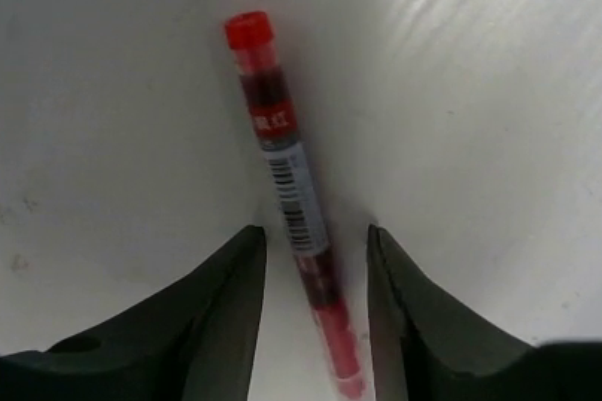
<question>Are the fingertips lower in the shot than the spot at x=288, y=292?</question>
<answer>No.</answer>
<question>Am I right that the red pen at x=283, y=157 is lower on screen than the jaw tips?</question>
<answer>No.</answer>
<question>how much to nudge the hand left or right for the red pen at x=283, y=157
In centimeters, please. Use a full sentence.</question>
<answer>Lining my fingers up with the red pen at x=283, y=157 takes a sideways move of 0.6 cm left.</answer>
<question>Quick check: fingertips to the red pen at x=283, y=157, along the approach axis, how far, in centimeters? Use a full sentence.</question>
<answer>Moving straight along its axis, the tool tip reaches the level of the red pen at x=283, y=157 after 0.5 cm.</answer>
